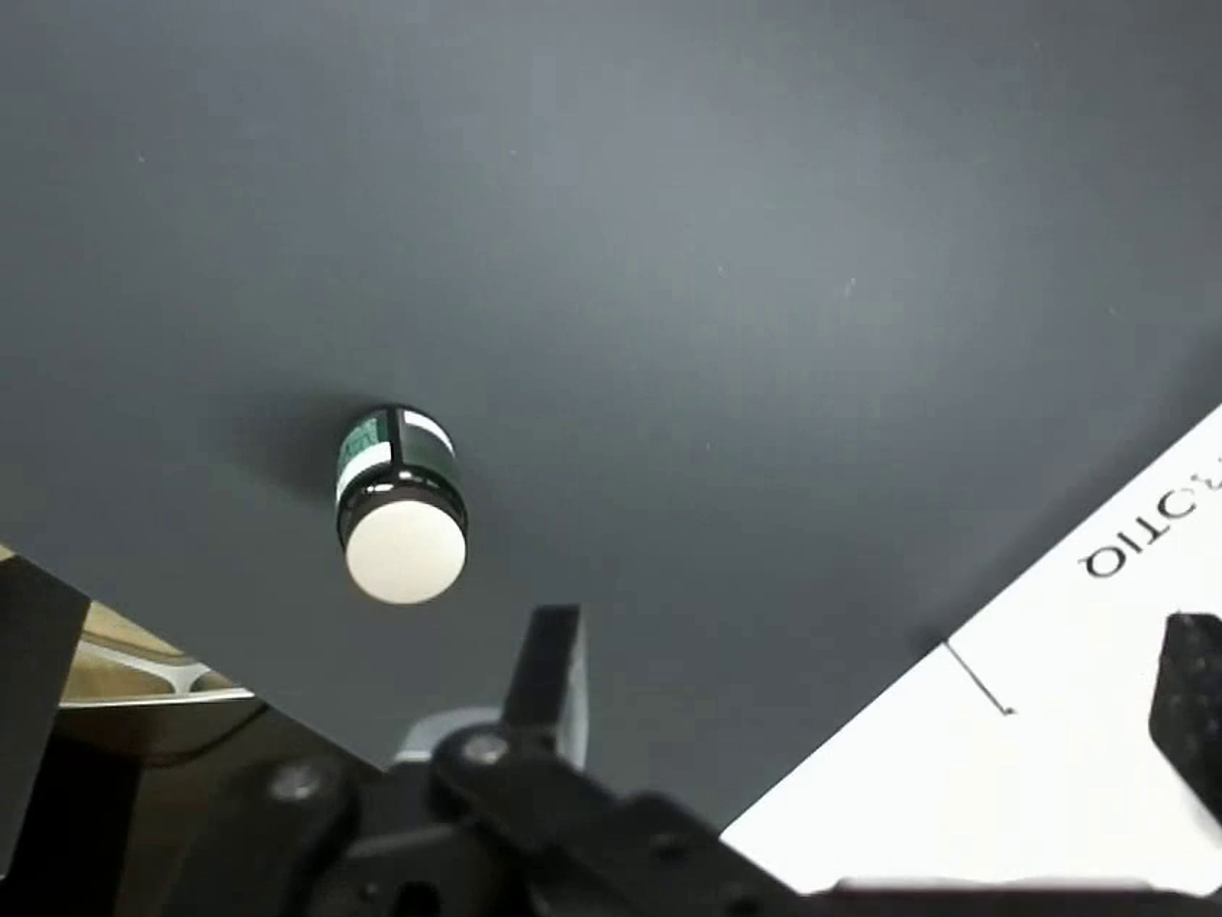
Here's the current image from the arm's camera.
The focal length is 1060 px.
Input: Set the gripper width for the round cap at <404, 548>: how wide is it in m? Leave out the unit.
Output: 0.054
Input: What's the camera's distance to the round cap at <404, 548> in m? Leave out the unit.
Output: 0.496
